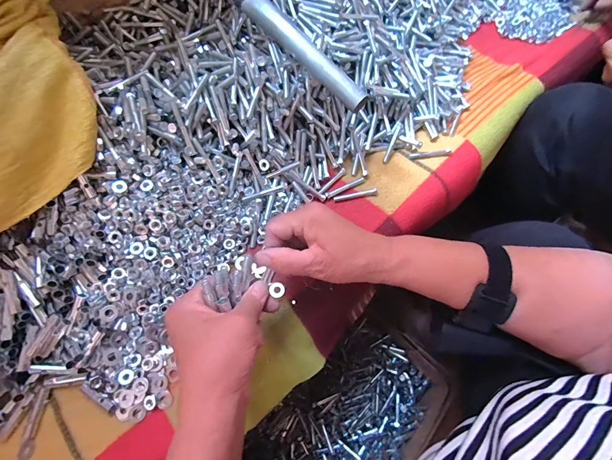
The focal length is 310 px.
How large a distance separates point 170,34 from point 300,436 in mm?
691

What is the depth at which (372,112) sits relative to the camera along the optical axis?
0.442m

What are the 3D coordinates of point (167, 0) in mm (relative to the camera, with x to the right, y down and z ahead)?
(-192, -319, 437)

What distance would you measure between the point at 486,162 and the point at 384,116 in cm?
17.1

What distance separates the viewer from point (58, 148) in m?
0.301

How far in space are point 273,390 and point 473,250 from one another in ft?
0.813

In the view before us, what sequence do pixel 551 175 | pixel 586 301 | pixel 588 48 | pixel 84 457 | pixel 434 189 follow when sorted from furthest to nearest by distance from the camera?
pixel 588 48 → pixel 551 175 → pixel 434 189 → pixel 84 457 → pixel 586 301

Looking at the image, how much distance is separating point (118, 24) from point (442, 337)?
543 millimetres

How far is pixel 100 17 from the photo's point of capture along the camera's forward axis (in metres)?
0.421

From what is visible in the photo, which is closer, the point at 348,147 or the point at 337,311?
the point at 337,311

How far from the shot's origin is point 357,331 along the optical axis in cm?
66.4

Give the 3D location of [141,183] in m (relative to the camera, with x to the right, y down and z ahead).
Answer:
(-0.183, -0.052, 0.349)

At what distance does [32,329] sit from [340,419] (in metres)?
0.489

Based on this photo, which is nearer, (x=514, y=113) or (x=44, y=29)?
(x=44, y=29)

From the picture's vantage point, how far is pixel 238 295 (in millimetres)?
277

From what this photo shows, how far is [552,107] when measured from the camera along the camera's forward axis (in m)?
0.453

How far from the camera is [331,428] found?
0.565 meters

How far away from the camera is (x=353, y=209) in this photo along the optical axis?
0.407 m

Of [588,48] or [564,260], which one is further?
[588,48]

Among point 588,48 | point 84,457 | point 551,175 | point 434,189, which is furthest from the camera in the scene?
point 588,48

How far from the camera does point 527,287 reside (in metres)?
0.274

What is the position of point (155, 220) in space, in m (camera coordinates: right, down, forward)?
(-0.166, -0.010, 0.347)

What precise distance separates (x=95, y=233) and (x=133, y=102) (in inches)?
5.83
